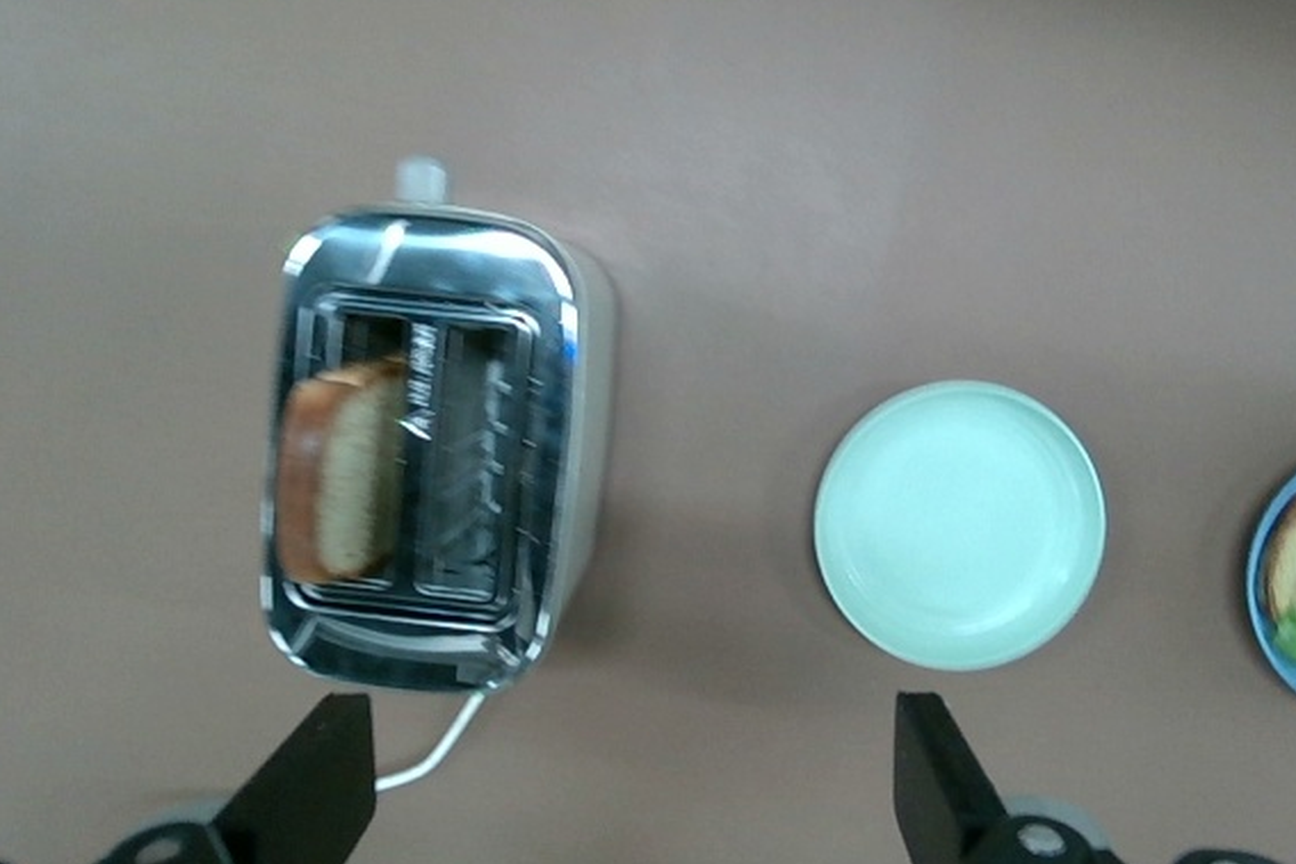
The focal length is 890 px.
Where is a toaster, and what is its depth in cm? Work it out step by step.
Position in the image: (487, 320)
Endpoints: (416, 689), (458, 208)
Apparent size = sqrt((458 - 416)**2 + (689 - 208)**2) = 483 px
Physical size ~ 24.6 cm
Depth = focal length * physical size / apparent size = 890 * 24.6 / 483 = 45.3 cm
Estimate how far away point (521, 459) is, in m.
0.44
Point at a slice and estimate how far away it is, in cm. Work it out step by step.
Position in the image: (338, 463)
Endpoints: (335, 581), (342, 367)
Apparent size = sqrt((342 - 335)**2 + (581 - 367)**2) = 214 px
Physical size ~ 10.3 cm
Depth = focal length * physical size / apparent size = 890 * 10.3 / 214 = 42.8 cm
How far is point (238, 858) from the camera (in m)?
0.11
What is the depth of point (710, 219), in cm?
60.9
